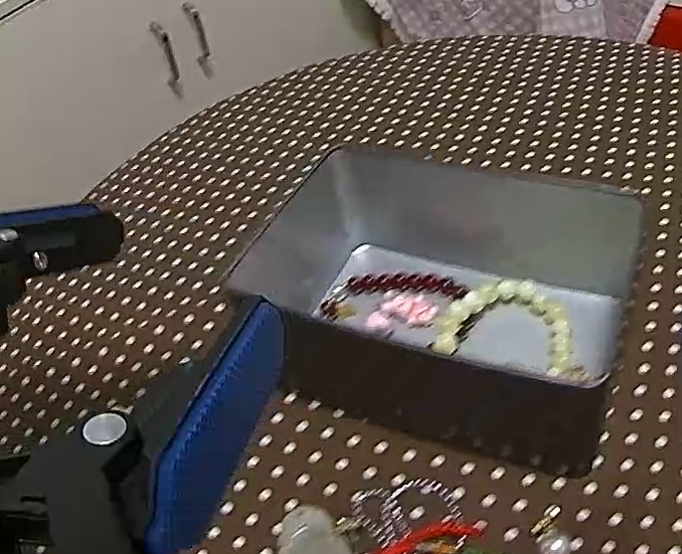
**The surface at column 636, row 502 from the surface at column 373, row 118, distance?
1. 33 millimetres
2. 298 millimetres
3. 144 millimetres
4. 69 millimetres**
2

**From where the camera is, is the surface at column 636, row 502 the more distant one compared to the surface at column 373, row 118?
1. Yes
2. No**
2

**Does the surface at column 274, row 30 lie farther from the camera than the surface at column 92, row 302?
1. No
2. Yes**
2

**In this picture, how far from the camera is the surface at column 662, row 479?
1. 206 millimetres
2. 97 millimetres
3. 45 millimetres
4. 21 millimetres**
1

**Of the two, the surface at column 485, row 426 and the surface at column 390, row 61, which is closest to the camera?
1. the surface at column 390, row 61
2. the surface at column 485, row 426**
2

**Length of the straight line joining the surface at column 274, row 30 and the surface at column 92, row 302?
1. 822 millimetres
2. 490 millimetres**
1

